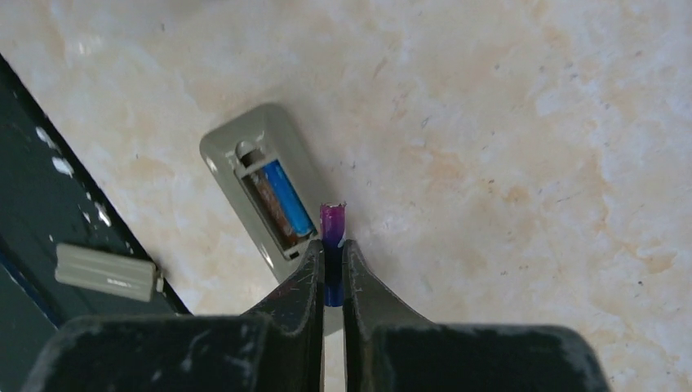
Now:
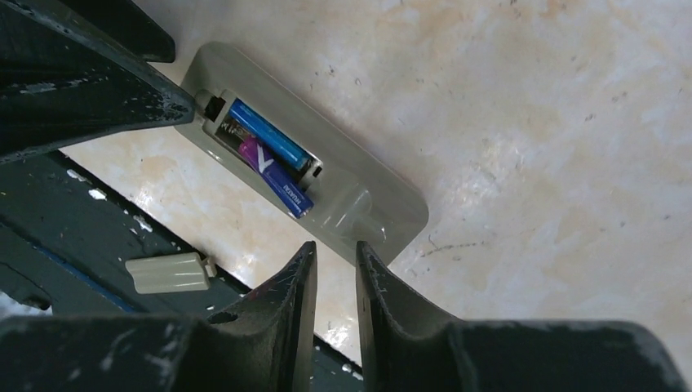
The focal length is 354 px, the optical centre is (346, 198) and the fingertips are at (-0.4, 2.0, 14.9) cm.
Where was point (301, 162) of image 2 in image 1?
[304, 232]
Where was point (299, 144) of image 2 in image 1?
[310, 215]
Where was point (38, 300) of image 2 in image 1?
out of view
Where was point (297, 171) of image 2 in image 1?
[297, 236]
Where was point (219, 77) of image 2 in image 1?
[270, 137]
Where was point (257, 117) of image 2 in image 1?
[286, 181]
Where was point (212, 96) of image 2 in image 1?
[256, 149]
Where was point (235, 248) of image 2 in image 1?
[193, 270]
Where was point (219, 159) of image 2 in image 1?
[225, 190]
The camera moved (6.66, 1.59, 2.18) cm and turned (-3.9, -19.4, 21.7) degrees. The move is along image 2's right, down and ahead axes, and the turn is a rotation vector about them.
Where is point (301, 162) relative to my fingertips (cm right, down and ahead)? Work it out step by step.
In image 1: (304, 232)
Lens distortion: small
Corrected for the turn = (304, 232) rotated by (3.9, 19.4, -21.7) degrees = (434, 199)
Disparity in x = 434 - 301 = 133 px
Pixels from centre = 434 - 346 = 88 px
Depth = (focal length * move right - pixels from centre * move ahead) / disparity = (354 * 6.66 - 88 * 2.18) / 133 = (2357.64 - 191.84) / 133 = 2165.8 / 133 = 16.3 cm
Right of the camera = (x - centre x) * depth / focal length = (301 - 346) * 16.3 / 354 = -2.1 cm
Down from the camera = (y - centre y) * depth / focal length = (162 - 198) * 16.3 / 354 = -1.7 cm
From the fingertips = (right, down, depth) - fingertips = (-2.1, -1.7, 16.3) - (-0.4, 2.0, 14.9) = (-1.7, -3.7, 1.4) cm
Between the fingers? no
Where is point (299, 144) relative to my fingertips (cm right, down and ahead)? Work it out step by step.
In image 1: (310, 215)
Lens distortion: small
Corrected for the turn = (310, 215) rotated by (3.9, 19.4, -21.7) degrees = (433, 181)
Disparity in x = 433 - 299 = 134 px
Pixels from centre = 433 - 346 = 87 px
Depth = (focal length * move right - pixels from centre * move ahead) / disparity = (354 * 6.66 - 87 * 2.18) / 134 = (2357.64 - 189.66) / 134 = 2167.98 / 134 = 16.2 cm
Right of the camera = (x - centre x) * depth / focal length = (299 - 346) * 16.2 / 354 = -2.2 cm
Down from the camera = (y - centre y) * depth / focal length = (144 - 198) * 16.2 / 354 = -2.5 cm
From the fingertips = (right, down, depth) - fingertips = (-2.2, -2.5, 16.2) - (-0.4, 2.0, 14.9) = (-1.8, -4.5, 1.3) cm
Between the fingers? no
